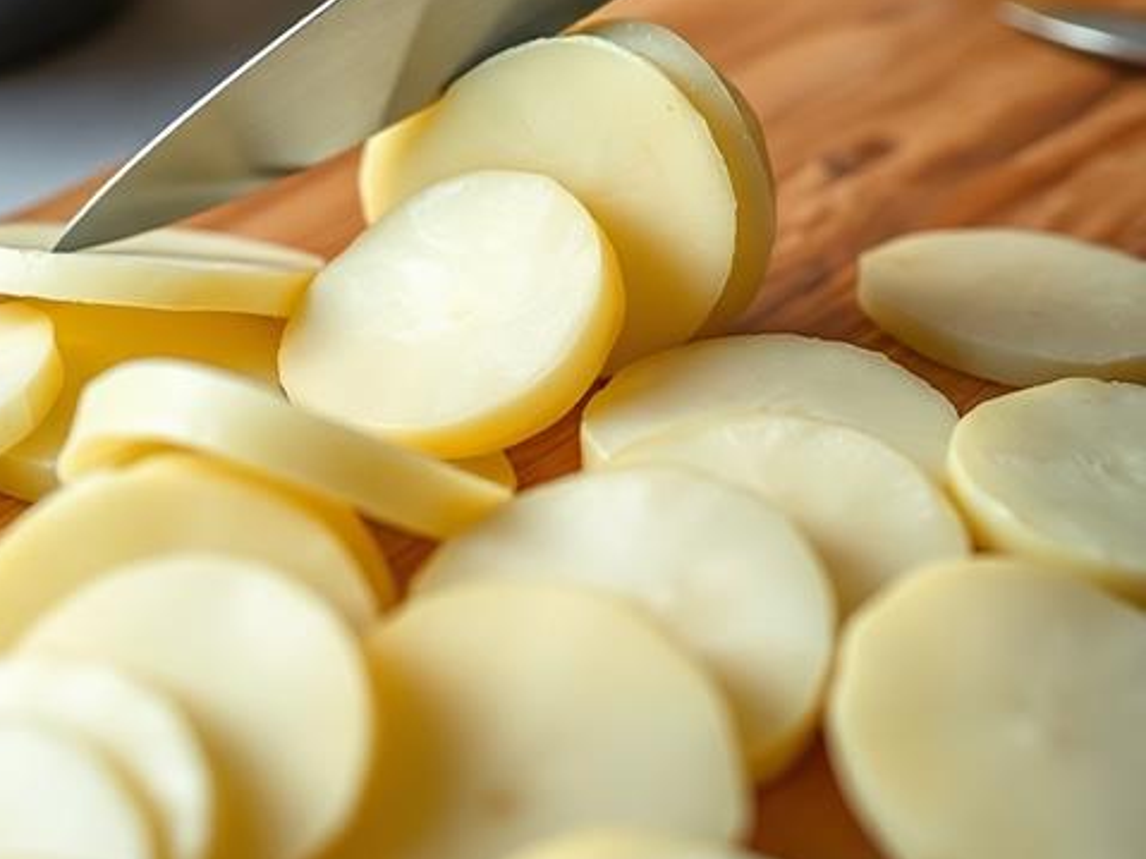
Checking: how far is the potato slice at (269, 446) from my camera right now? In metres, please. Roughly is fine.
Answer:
0.59 metres
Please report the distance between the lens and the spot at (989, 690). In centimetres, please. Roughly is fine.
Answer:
57 centimetres
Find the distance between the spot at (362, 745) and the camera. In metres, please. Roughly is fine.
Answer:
0.55 metres
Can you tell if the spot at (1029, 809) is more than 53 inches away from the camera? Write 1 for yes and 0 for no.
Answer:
0
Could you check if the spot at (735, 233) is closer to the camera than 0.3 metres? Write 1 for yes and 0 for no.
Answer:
0
